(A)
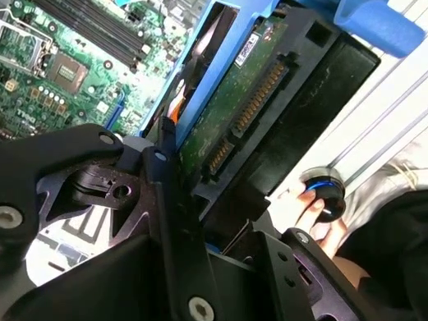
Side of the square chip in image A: left.
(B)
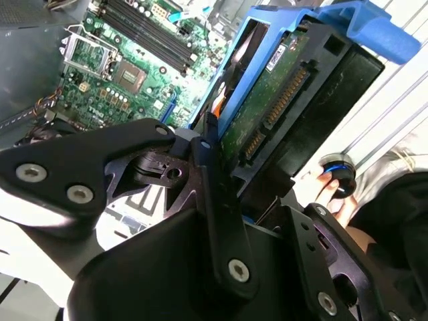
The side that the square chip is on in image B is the left.
